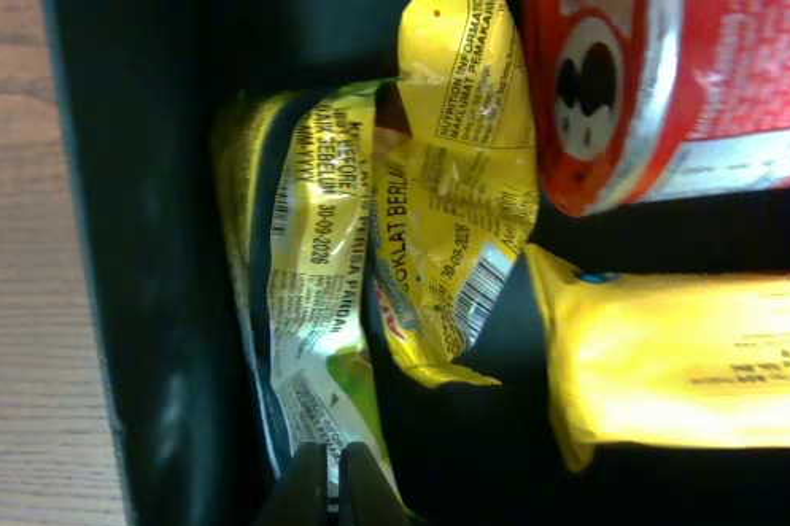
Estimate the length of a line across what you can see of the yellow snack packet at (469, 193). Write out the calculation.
True size: about 3.6 cm
Edge pixels: (375, 193), (536, 193)
Size in the image = 536 - 375 = 161 px
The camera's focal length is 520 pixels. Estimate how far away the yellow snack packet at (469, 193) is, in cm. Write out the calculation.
Depth = focal length * true size / size in the image = 520 * 3.6 / 161 = 11.6 cm
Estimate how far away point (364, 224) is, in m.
0.116
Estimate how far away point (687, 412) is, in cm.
11.7
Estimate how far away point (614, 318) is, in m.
0.119
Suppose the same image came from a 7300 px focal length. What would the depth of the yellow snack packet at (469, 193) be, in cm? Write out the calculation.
Depth = focal length * true size / size in the image = 7300 * 3.6 / 161 = 163.2 cm
